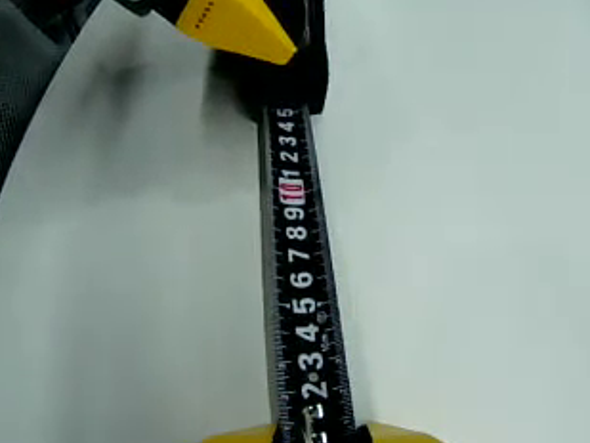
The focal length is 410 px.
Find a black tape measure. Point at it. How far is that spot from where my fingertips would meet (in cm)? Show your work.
Where the fingertips would meet: at (321, 422), depth ≈ 12.5 cm
Black tape measure: at (314, 401), depth ≈ 11.5 cm
Ahead = object depth − fingertip depth = 11.5 − 12.5 = -1.0 cm
Right of the fingertips ≈ -0.3 cm
Down from the fingertips ≈ -1.2 cm
Straight-line distance = √(ahead² + right² + down²) = √((-1.0)² + (-0.3)² + (-1.2)²) = 1.6 cm
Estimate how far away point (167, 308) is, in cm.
14.9
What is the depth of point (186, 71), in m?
0.227
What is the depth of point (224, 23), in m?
0.142
